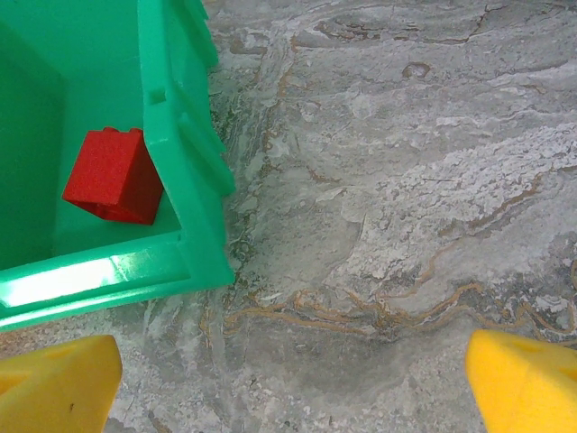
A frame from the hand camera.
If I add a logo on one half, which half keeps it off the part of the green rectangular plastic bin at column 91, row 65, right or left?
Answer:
right
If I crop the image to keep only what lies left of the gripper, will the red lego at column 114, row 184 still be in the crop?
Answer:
yes
